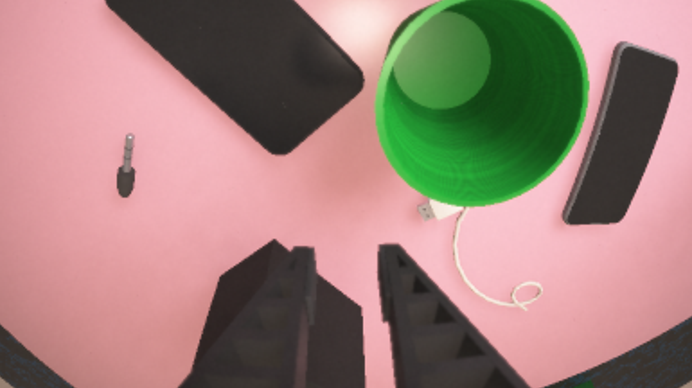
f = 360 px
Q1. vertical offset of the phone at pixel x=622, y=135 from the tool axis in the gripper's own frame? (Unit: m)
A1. 0.010 m up

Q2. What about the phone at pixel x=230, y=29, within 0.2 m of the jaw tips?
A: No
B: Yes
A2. B

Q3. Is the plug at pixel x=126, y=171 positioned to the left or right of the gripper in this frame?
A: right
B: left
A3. B

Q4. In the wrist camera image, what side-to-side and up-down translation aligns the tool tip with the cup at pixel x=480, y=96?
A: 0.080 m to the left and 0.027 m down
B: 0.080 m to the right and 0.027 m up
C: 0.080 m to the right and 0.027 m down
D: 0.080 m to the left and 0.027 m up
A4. B

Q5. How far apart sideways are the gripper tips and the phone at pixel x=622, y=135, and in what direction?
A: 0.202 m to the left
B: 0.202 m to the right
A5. B

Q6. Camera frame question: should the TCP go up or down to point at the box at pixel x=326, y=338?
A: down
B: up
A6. A

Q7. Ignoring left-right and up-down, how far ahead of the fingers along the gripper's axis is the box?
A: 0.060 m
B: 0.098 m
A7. A

